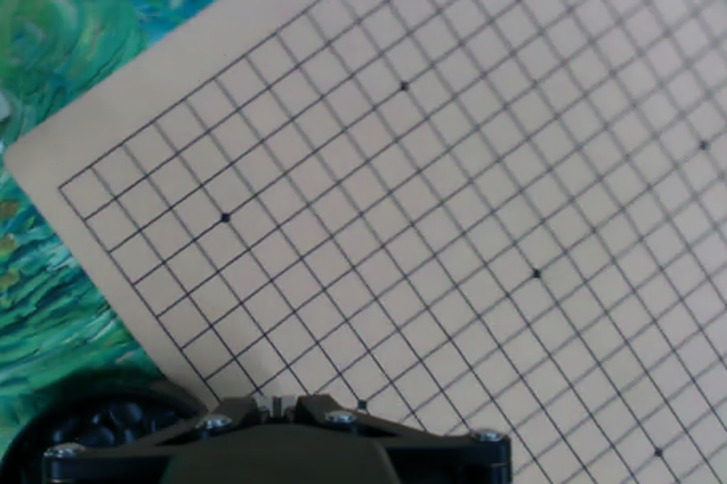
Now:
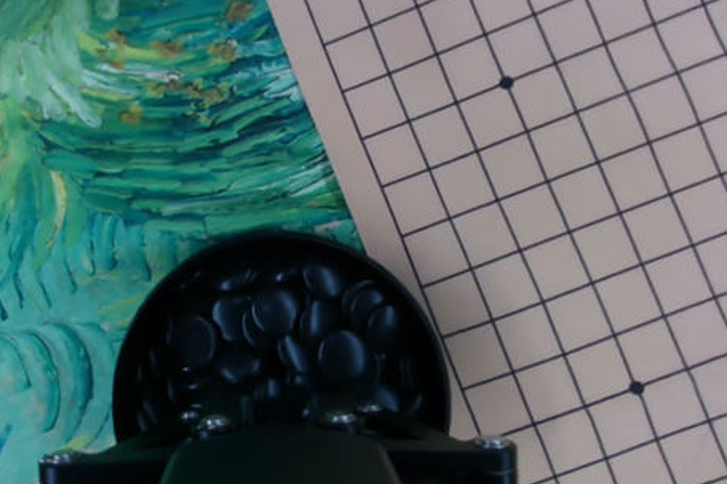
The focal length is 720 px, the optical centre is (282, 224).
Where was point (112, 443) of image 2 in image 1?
out of view
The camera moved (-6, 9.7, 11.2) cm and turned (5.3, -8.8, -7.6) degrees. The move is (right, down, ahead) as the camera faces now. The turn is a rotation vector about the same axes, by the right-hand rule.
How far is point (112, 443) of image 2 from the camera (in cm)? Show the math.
In image 1: out of view, so can't triangulate
Depth ≈ 32.8 cm
